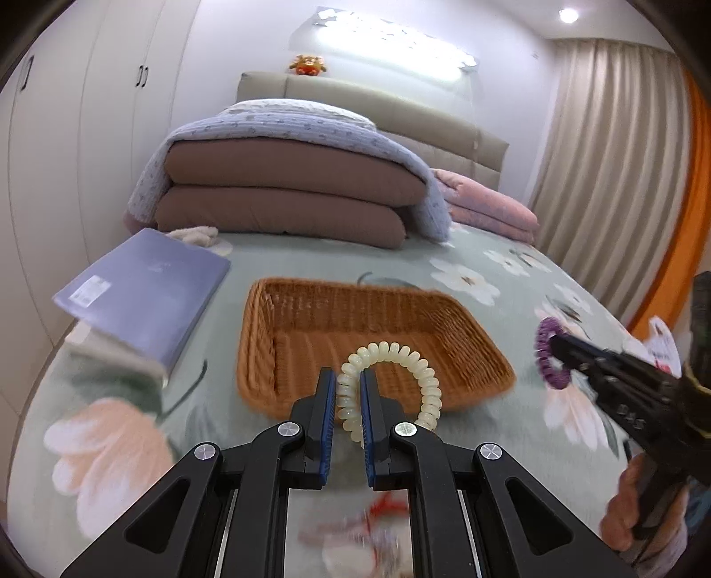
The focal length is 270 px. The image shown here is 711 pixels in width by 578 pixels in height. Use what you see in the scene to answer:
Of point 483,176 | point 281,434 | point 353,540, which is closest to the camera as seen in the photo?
point 281,434

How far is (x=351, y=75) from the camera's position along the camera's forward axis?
131.4 cm

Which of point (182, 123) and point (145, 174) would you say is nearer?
point (145, 174)

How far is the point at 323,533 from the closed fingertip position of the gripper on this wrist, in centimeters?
14.8

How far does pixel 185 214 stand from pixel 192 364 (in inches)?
15.64

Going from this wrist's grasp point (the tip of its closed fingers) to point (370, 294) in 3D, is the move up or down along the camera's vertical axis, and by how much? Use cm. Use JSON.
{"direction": "up", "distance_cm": 4.8}

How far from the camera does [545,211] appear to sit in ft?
5.637

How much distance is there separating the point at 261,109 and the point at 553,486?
1368 mm

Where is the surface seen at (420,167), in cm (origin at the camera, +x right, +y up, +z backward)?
(17.4, 34.0, -60.7)

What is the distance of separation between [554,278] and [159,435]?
1.304 meters

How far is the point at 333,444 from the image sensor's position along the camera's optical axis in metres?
0.232

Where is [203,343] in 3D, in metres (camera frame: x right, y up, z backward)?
(-0.175, -0.047, -0.294)

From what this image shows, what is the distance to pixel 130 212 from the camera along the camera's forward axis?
1.580 feet

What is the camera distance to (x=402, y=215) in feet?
2.582

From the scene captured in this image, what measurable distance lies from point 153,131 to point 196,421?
174.0 cm

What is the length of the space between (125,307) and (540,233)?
2451 mm

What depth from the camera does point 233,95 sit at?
1.243 meters

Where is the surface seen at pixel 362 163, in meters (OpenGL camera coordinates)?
(0.029, 0.321, -0.570)

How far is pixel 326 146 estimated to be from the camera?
1.761ft

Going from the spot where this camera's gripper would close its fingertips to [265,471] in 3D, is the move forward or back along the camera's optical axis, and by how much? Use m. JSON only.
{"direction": "back", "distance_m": 0.074}

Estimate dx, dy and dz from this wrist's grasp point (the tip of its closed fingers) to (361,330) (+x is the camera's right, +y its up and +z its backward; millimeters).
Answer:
(15, 0, -234)

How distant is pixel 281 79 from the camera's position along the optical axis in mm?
1153

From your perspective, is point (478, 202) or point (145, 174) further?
point (478, 202)

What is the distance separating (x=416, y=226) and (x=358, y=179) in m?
0.279

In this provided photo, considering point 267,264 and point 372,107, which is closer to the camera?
point 267,264

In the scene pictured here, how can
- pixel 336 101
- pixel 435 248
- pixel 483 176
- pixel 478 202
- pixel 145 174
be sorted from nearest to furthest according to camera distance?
pixel 145 174 < pixel 435 248 < pixel 478 202 < pixel 336 101 < pixel 483 176

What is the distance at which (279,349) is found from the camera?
11.99 inches
